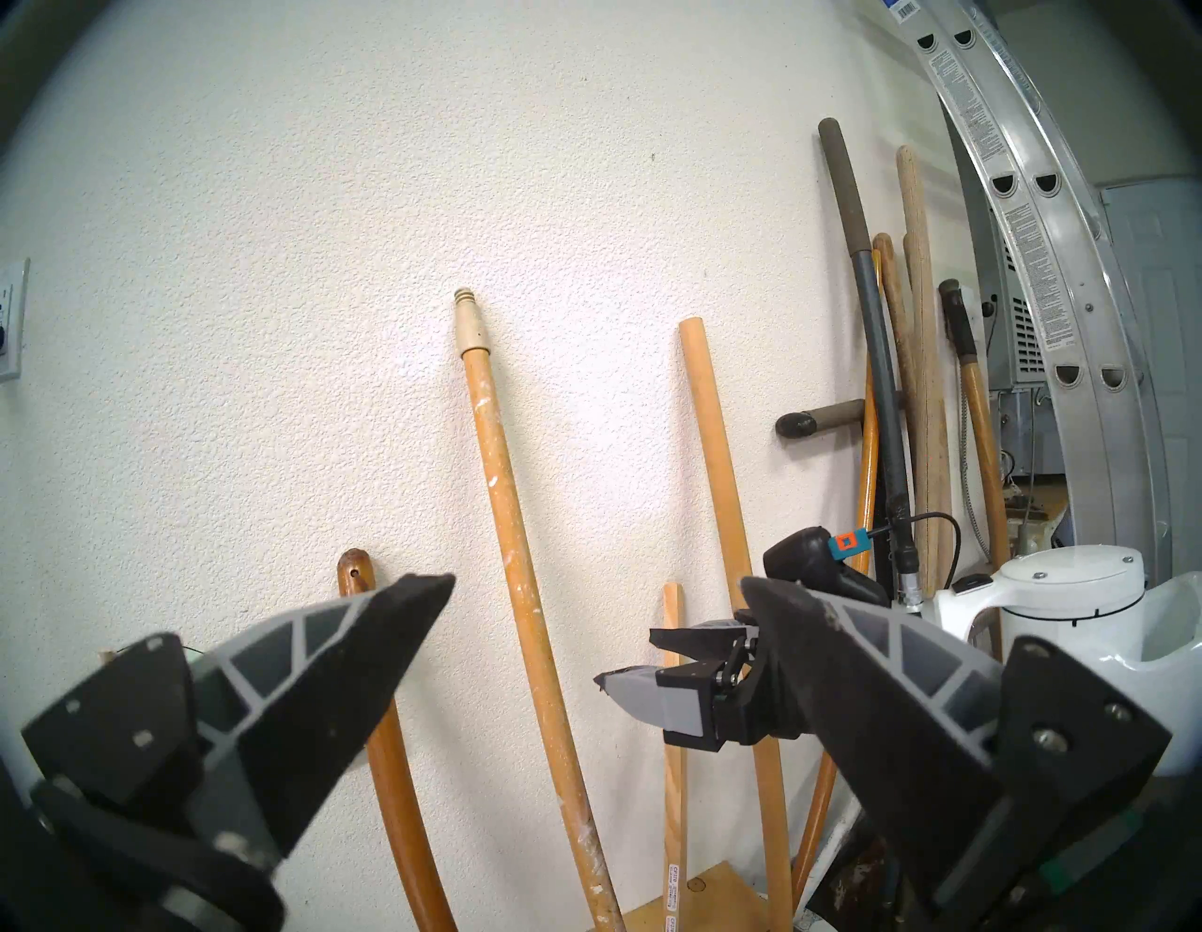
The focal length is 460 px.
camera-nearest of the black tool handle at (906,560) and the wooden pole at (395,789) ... The wooden pole.
